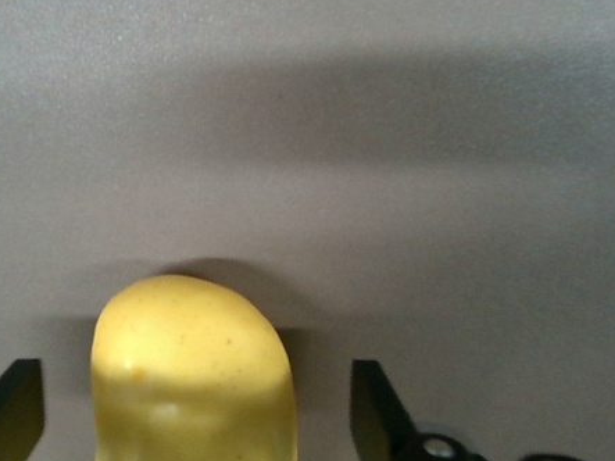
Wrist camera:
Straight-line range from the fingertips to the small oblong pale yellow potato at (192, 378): 1.3 inches.
